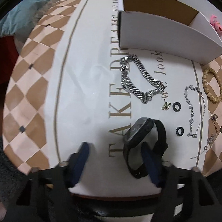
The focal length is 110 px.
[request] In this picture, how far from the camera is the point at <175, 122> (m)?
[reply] The camera is 0.127 m from the point at <175, 122>.
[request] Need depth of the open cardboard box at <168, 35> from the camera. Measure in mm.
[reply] Maybe 96 mm.
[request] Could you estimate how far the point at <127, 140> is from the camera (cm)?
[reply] The camera is 10.5 cm from the point at <127, 140>.
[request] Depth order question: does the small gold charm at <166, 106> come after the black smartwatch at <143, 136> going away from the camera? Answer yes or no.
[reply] yes
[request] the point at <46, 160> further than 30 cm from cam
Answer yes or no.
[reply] no
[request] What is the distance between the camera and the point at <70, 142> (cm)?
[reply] Around 12.9 cm.
